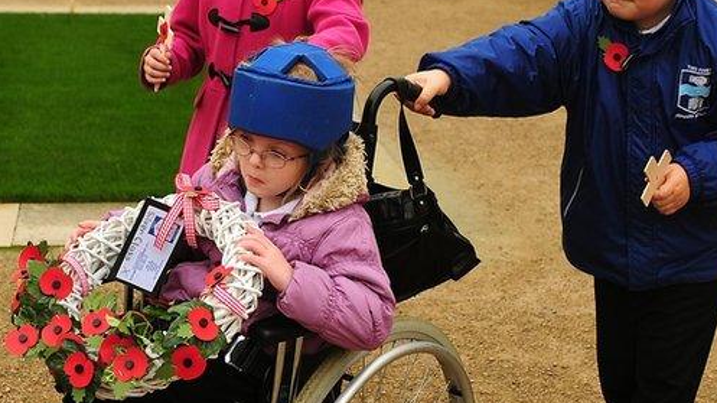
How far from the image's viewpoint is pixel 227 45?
3650mm

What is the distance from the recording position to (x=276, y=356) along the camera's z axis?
274 centimetres

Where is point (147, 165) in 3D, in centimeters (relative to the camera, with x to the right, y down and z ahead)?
(-108, -19, 628)

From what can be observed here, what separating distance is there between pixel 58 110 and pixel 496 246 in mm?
3034

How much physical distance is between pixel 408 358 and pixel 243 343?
1.79m

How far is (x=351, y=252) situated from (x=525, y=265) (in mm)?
2756

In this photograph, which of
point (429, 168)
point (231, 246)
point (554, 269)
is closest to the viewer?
point (231, 246)

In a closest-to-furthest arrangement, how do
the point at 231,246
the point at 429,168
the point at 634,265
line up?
the point at 231,246 < the point at 634,265 < the point at 429,168

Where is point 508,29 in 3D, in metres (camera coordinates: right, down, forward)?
(0.39, -0.45, 3.29)

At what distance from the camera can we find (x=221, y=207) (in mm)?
2793

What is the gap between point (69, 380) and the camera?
2.51 metres

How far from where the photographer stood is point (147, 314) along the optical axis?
2.67m

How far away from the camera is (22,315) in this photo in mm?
2612

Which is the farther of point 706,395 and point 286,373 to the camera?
point 706,395

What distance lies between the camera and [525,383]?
4.34 meters

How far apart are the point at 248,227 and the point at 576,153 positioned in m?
1.04

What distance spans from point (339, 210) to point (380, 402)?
3.98 feet

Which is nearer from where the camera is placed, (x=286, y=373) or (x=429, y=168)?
(x=286, y=373)

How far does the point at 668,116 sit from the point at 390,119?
4691mm

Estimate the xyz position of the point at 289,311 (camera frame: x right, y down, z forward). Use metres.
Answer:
(-0.15, 0.23, 2.62)

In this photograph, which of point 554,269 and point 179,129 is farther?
point 179,129

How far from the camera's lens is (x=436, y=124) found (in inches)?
302

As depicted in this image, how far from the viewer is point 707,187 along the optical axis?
3.01 meters
